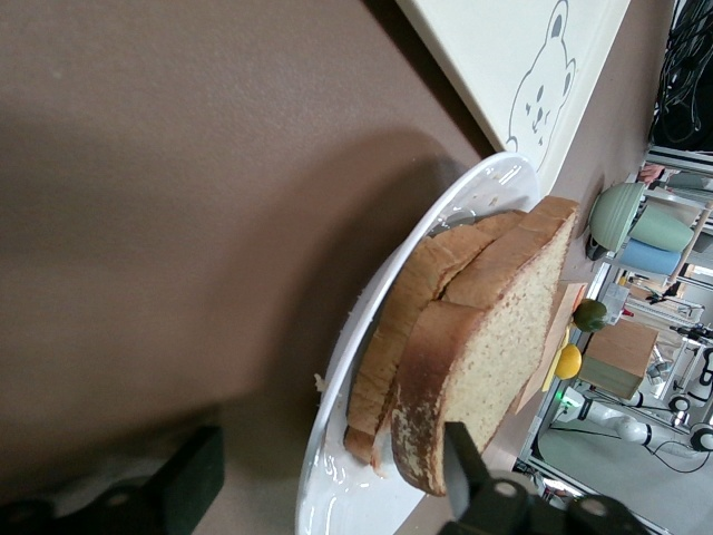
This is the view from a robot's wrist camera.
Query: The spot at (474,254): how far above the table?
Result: It's 3.6cm up.
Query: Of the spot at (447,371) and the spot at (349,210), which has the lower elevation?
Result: It's the spot at (349,210).
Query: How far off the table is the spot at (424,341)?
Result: It's 4.0cm up.
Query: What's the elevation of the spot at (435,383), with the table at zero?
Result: It's 5.0cm up.
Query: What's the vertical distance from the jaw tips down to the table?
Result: I'd estimate 2.2cm.
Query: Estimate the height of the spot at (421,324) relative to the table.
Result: Its height is 3.7cm.
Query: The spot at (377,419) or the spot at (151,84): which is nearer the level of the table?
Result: It's the spot at (151,84).
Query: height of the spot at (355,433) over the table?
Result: Its height is 1.6cm.
